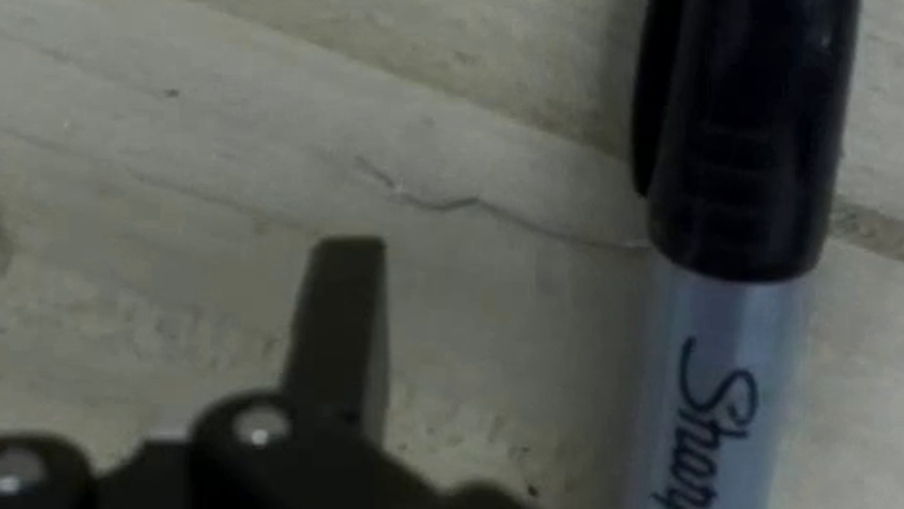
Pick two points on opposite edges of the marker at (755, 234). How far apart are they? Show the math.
Actual size ≈ 2.2 cm
Edge pixels: (648, 220), (822, 244)
Size in the image = sqrt((822 - 648)^2 + (244 - 220)^2) = 176 px
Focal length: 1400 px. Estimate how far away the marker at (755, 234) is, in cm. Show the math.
Distance from the camera = focal length * actual size / size in the image = 1400 * 2.2 / 176 = 17.5 cm
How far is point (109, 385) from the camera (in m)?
0.212
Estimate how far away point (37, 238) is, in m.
0.202
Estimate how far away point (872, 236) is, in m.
0.199
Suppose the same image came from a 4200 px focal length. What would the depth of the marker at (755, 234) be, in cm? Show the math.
Distance from the camera = focal length * actual size / size in the image = 4200 * 2.2 / 176 = 52.5 cm
